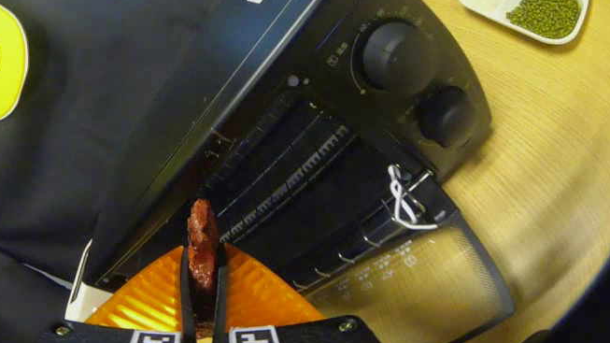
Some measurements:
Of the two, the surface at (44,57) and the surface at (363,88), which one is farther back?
The surface at (44,57)

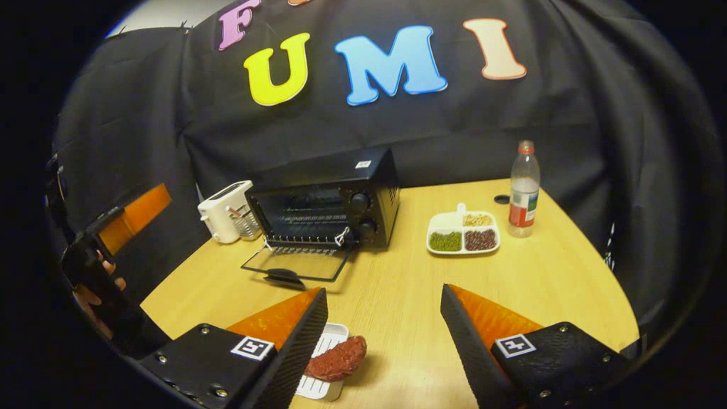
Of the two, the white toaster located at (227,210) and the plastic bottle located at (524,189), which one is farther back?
The white toaster

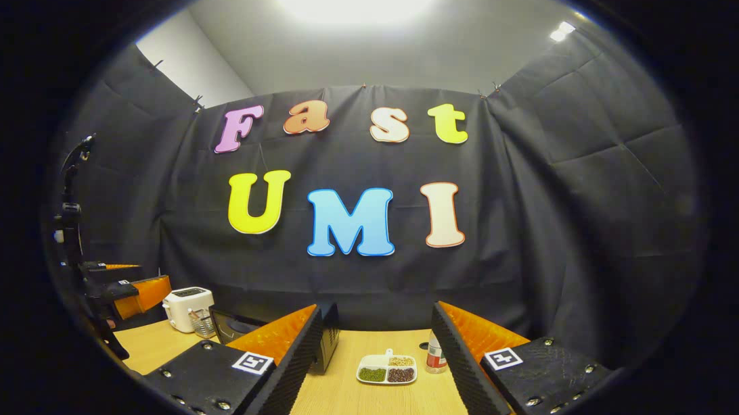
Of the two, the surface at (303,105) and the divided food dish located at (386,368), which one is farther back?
The surface at (303,105)

